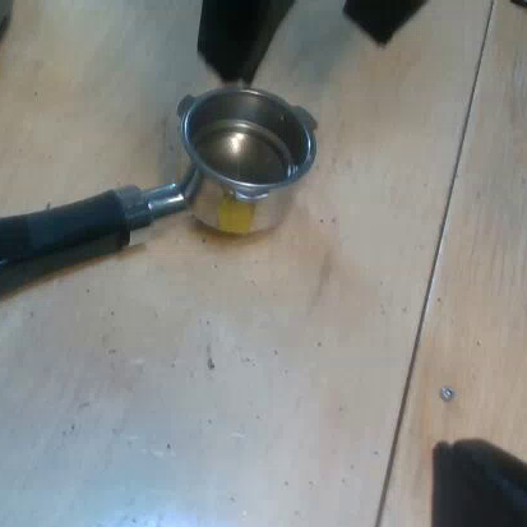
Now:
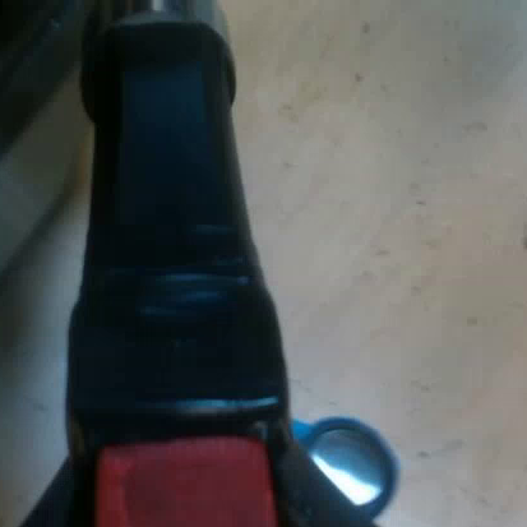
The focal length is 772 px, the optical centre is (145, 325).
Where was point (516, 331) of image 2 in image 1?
[207, 446]
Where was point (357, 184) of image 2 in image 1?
[53, 347]
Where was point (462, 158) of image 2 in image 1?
[142, 302]
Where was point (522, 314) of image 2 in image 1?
[211, 429]
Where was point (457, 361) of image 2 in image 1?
[159, 488]
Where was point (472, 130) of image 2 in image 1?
[148, 274]
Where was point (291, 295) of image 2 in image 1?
[5, 465]
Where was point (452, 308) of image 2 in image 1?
[149, 439]
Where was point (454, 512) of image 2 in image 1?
out of view
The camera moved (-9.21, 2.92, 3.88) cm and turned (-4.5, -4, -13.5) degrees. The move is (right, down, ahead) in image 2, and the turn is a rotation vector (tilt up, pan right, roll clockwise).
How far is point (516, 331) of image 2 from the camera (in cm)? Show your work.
Same point in image 1: (207, 446)
Lens distortion: small
With the camera's turn undone = (207, 446) rotated by (4.5, 4, 13.5) degrees = (237, 403)
Disparity in x = 237 - 516 = -279 px
Pixels from centre = 237 - 145 = 92 px
Depth = (focal length * move right - pixels from centre * move ahead) / disparity = (772 * (-9.21) - 92 * 3.88) / (-279) = (-7110.12 - 356.96) / (-279) = -7467.08 / (-279) = 26.8 cm
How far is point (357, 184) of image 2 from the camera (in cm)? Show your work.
Same point in image 1: (53, 347)
Lens distortion: small
With the camera's turn undone = (53, 347) rotated by (4.5, 4, 13.5) degrees = (111, 271)
Disparity in x = 111 - 357 = -246 px
Pixels from centre = 111 - 145 = -34 px
Depth = (focal length * move right - pixels from centre * move ahead) / disparity = (772 * (-9.21) - (-34) * 3.88) / (-246) = (-7110.12 - (-131.92)) / (-246) = -6978.2 / (-246) = 28.4 cm
